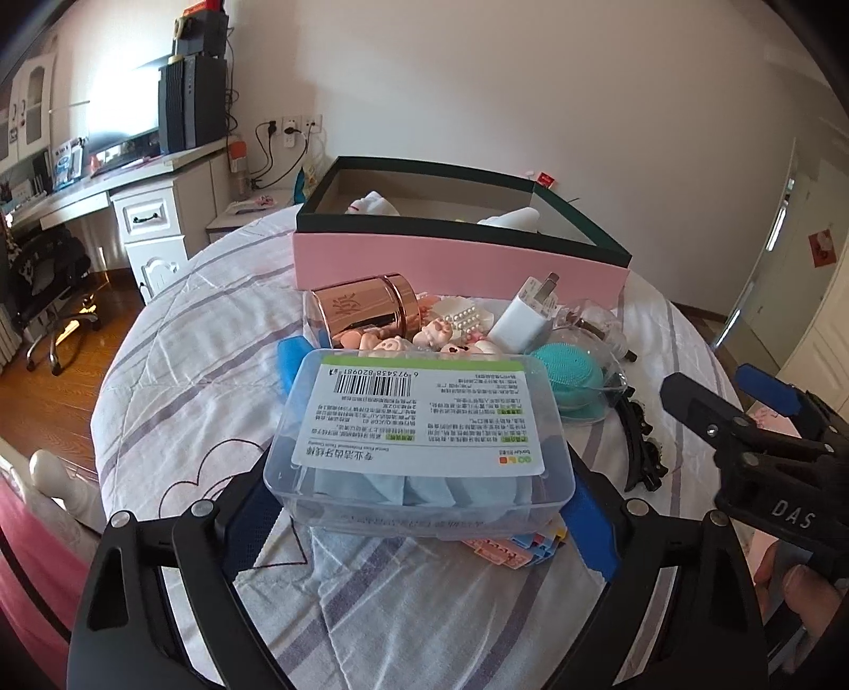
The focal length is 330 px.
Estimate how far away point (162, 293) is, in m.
0.209
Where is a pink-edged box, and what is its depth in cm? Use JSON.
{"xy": [438, 245], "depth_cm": 21.9}
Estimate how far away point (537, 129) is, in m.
1.149
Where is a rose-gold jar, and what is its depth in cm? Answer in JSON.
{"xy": [381, 305], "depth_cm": 16.5}
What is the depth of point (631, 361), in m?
0.215
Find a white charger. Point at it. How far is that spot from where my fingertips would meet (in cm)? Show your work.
Where the fingertips would meet: pixel (416, 434), depth ≈ 13.1 cm
White charger: pixel (531, 308), depth ≈ 16.8 cm
Forward = object depth - fingertip depth = 16.8 - 13.1 = 3.7 cm
Right of the fingertips ≈ 6.2 cm
Down from the fingertips ≈ -5.7 cm
Total distance = √(forward² + right² + down²) = √(3.7² + 6.2² + (-5.7)²) = 9.2 cm
